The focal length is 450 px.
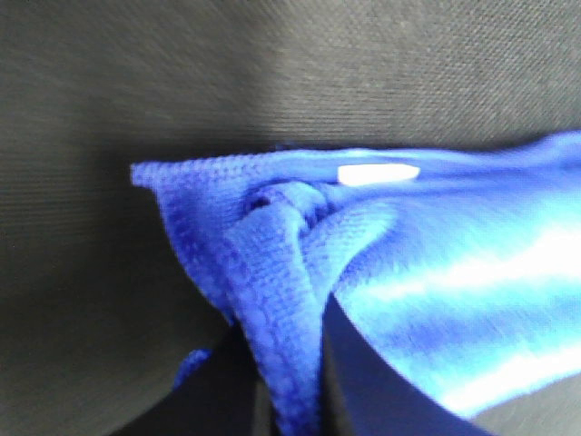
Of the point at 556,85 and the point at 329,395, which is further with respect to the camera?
the point at 556,85

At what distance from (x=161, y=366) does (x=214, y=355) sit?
5.5 cm

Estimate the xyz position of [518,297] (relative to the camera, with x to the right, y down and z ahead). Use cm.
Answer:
(7.7, 3.3, 15.2)

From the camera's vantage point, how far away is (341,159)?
0.129 metres

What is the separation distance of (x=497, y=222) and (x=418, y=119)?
0.136 feet

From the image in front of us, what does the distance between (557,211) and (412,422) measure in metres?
0.119

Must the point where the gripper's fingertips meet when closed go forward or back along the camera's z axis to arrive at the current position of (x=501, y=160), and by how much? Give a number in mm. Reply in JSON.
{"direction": "forward", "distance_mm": 30}

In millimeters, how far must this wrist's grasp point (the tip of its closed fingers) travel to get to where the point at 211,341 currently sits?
26

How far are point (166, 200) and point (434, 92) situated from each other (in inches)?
3.50

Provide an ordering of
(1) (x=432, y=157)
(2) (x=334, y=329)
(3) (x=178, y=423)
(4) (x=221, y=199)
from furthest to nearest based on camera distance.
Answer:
(1) (x=432, y=157) > (4) (x=221, y=199) > (2) (x=334, y=329) > (3) (x=178, y=423)

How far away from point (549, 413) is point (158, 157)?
19.7cm

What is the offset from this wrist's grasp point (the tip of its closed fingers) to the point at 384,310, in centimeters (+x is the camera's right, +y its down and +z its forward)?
(2.8, 0.1, 1.1)

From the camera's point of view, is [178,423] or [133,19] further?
[133,19]

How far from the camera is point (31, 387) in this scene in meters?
0.117

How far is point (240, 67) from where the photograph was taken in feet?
0.391

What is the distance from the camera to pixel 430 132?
14.3cm

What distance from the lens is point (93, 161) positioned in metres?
0.112

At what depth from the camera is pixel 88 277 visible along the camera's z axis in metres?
0.115

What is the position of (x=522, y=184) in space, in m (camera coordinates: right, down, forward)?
(0.078, -0.004, 0.151)

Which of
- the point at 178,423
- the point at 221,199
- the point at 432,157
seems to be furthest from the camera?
the point at 432,157

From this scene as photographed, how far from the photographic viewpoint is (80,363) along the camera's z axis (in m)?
0.119

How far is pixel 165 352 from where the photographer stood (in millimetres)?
127

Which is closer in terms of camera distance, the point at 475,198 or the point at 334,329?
the point at 334,329

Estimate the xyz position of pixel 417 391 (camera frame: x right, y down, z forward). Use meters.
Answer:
(0.020, 0.030, 0.071)

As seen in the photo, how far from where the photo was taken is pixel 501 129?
0.153 meters

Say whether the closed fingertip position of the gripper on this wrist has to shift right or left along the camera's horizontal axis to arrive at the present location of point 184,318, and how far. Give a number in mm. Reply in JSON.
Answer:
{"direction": "left", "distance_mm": 29}
